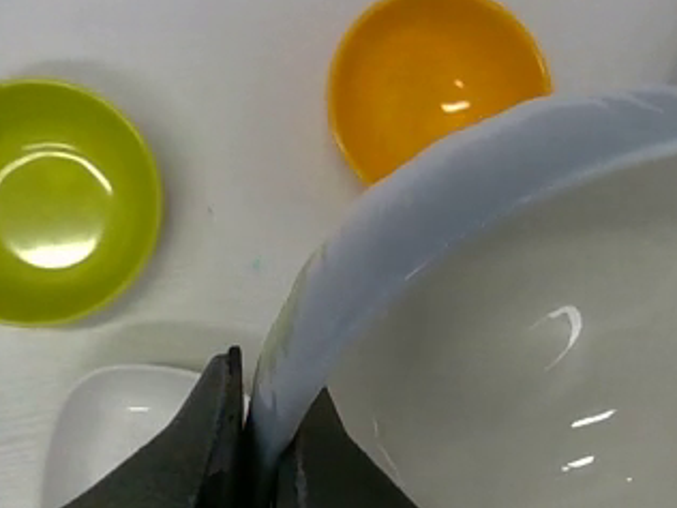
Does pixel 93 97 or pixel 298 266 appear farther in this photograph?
pixel 298 266

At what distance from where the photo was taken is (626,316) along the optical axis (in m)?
0.175

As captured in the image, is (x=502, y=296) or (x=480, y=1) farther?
(x=480, y=1)

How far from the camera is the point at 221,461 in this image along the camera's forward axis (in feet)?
0.309

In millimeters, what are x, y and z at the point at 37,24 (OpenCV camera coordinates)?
(-156, -119, 430)

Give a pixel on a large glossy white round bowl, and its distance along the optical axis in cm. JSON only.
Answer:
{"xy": [654, 337], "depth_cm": 17.4}

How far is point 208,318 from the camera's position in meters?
0.435

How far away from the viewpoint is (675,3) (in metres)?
0.492

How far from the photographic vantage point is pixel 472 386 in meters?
0.178

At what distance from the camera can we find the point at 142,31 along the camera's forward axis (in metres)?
0.439

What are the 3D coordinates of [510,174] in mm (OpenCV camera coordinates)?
(21, -10, 104)

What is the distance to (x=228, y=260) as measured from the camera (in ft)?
1.438

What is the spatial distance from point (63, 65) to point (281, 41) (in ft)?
0.377

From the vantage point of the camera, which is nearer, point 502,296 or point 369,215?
point 369,215

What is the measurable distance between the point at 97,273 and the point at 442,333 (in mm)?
274

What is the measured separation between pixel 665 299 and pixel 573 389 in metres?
0.027

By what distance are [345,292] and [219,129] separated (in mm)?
347

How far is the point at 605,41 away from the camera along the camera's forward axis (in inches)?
19.00
